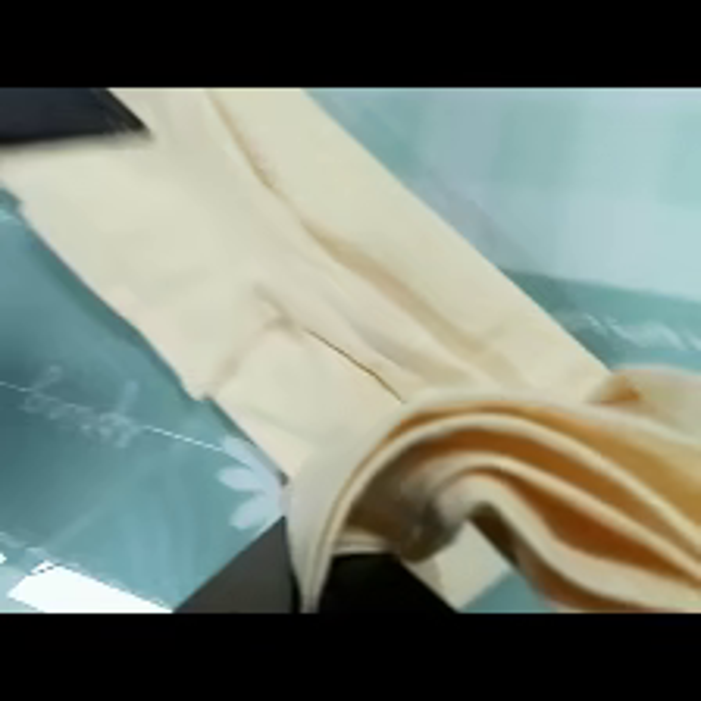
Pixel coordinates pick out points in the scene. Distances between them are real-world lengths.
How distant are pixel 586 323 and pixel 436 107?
13.9 centimetres

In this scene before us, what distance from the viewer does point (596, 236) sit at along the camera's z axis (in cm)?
35.7

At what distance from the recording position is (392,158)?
1.296 feet

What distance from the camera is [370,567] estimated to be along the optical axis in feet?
0.496

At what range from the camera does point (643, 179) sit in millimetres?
347

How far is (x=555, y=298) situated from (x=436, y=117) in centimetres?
11.6

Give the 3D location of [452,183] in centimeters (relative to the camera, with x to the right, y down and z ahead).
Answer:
(7.9, -11.0, 38.3)

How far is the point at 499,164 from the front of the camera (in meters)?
0.373

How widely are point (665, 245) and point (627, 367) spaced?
0.199 feet

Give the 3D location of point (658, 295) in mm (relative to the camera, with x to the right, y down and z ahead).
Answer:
(171, -45, 348)

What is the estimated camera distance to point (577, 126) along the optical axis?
0.357m

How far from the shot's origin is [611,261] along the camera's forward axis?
0.355 m

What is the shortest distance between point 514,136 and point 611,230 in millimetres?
69

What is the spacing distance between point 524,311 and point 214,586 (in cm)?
27.0

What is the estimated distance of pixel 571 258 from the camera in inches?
14.26

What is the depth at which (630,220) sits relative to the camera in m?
0.350

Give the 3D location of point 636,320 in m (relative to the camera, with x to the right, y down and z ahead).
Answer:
(0.163, -0.034, 0.353)

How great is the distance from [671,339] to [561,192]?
9.0 cm
